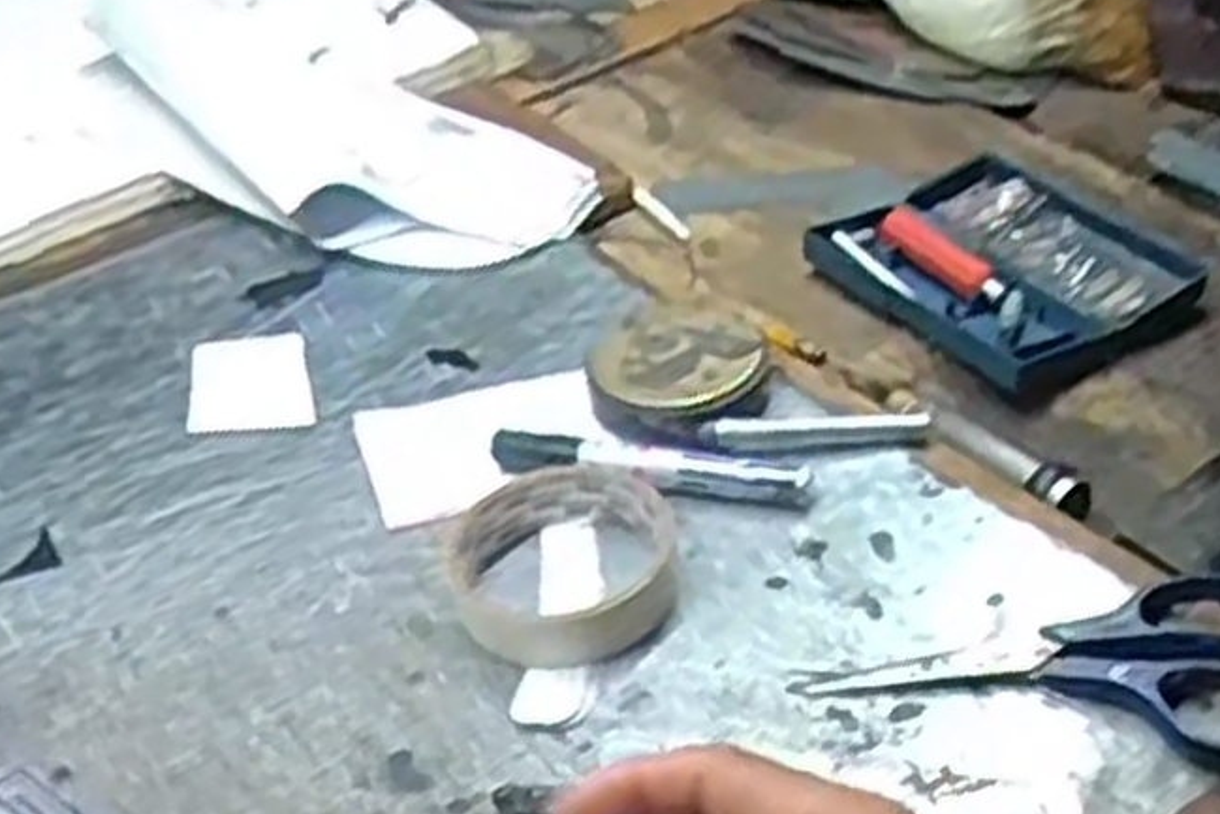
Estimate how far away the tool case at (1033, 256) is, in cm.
74.3
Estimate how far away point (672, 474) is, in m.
0.60
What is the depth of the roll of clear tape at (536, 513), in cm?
56.4
